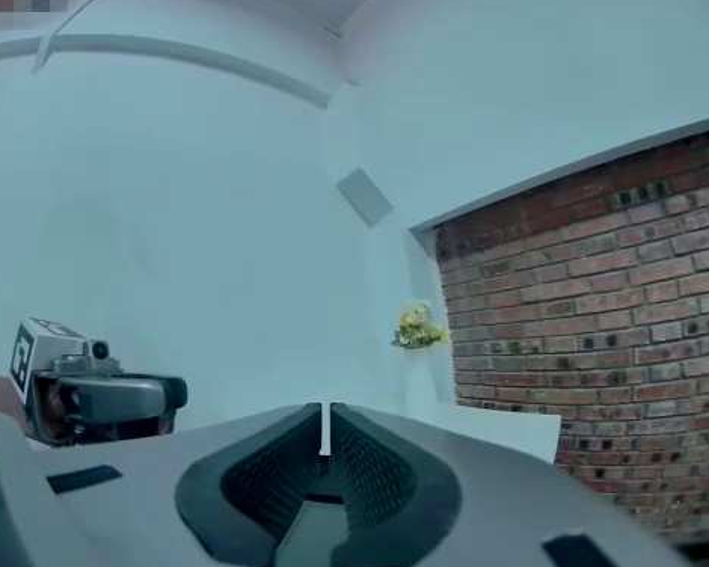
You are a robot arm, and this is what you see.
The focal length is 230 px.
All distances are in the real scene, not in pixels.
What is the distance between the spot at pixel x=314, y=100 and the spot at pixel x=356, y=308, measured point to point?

roughly 38.6 inches

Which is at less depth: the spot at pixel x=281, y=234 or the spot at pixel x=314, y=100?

The nearer one is the spot at pixel x=281, y=234.

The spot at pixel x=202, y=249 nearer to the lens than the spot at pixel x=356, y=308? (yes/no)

yes

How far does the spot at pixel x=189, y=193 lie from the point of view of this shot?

That's 20.0 inches.

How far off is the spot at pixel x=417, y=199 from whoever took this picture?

It's about 33.6 inches away.

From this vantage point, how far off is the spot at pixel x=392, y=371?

The camera is 33.4 inches from the spot at pixel x=392, y=371.

